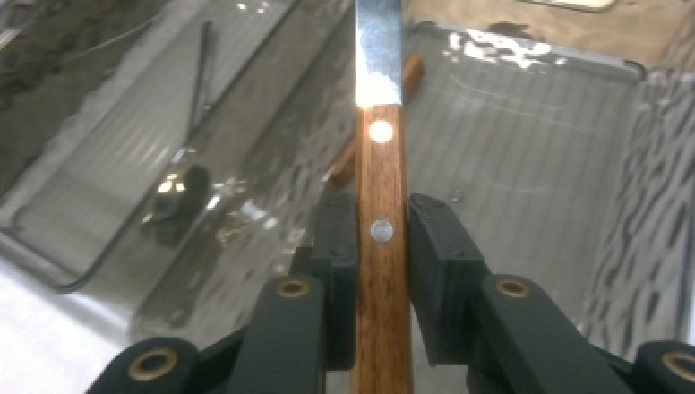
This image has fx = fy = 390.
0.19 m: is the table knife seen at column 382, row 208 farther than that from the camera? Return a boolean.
false
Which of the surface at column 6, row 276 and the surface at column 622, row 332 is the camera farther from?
the surface at column 6, row 276
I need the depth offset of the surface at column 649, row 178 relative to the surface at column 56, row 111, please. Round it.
about -0.10 m
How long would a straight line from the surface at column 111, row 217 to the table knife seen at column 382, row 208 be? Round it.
about 0.22 m
